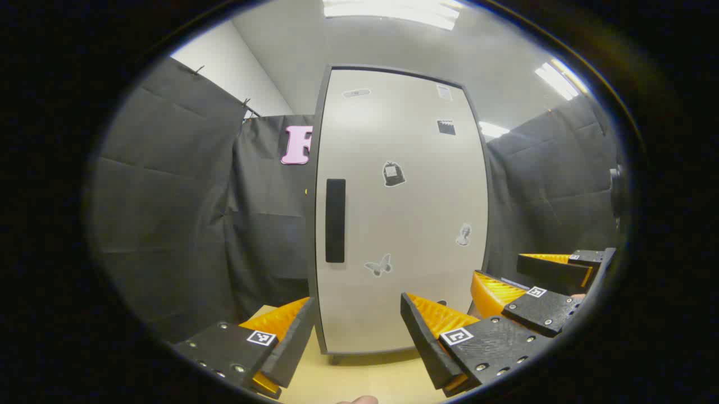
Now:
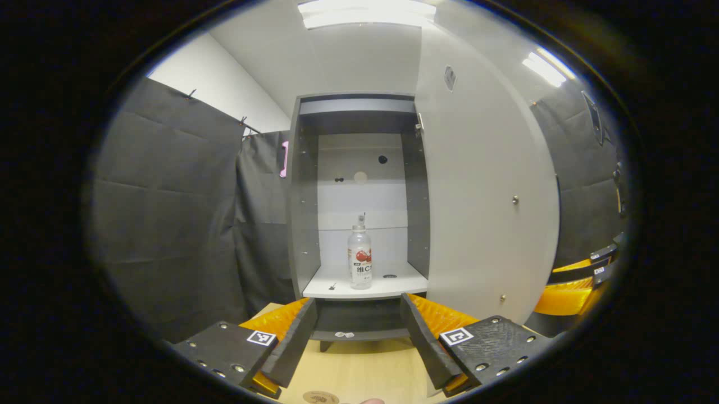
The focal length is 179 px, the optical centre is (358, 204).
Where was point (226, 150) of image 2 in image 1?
[224, 131]
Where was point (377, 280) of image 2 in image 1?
hidden
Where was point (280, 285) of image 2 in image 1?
[274, 285]
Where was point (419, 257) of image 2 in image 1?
hidden
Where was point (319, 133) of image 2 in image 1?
hidden
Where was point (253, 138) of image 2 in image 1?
[254, 121]
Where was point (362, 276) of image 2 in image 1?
hidden
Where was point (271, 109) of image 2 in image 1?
[272, 94]
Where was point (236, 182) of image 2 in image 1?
[232, 166]
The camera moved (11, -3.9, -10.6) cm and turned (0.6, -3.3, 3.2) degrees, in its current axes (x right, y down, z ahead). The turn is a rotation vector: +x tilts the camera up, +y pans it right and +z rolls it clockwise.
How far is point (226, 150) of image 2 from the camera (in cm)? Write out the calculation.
Match in image 1: (224, 131)
Lens distortion: too large to triangulate
Depth by eye ≈ 95.8 cm
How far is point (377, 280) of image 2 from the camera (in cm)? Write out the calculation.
Match in image 1: hidden, so can't triangulate
Depth by eye ≈ 52.5 cm
